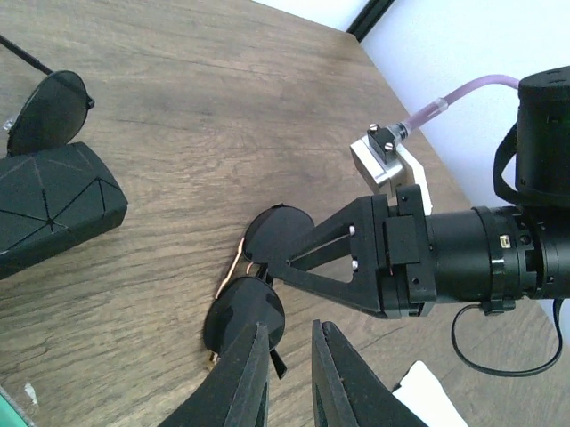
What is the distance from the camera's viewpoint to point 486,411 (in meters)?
0.34

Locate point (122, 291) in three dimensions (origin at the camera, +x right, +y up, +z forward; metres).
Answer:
(-0.104, -0.047, 0.217)

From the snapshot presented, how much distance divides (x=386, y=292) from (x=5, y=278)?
208mm

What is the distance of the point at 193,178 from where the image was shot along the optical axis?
294 mm

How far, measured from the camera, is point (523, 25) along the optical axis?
0.54m

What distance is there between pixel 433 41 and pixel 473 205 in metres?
0.32

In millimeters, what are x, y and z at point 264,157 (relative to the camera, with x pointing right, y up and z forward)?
(-25, 60, 358)

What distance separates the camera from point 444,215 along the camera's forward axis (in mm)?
210

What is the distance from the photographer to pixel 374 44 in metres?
0.74

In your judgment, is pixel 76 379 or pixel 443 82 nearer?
pixel 76 379

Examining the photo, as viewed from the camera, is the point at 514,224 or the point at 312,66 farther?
the point at 312,66

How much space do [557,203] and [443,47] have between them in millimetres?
576

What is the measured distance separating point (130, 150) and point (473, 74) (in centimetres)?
58.9

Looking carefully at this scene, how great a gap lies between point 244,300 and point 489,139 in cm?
55.8

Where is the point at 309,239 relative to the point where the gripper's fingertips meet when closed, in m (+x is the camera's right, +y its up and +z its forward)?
(0.013, 0.020, 0.133)

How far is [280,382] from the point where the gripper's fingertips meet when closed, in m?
0.17

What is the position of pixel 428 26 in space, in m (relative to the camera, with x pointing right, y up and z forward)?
(0.264, 0.359, 0.652)

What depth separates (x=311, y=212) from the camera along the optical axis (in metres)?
0.35

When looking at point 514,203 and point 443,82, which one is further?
point 443,82

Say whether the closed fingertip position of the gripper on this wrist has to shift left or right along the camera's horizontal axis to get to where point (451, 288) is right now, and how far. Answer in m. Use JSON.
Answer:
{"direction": "right", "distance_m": 0.092}

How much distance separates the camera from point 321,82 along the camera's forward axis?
52.1cm

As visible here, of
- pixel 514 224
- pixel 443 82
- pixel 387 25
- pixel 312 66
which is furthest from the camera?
pixel 387 25

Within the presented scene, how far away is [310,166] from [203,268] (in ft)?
0.61

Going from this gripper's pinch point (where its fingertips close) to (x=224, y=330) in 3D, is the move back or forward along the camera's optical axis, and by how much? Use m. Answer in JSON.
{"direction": "forward", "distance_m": 0.125}

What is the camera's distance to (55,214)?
0.615ft

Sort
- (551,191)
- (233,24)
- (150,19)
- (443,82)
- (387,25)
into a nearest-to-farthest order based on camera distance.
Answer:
(551,191) → (150,19) → (233,24) → (443,82) → (387,25)

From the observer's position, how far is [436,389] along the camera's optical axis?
1.041 feet
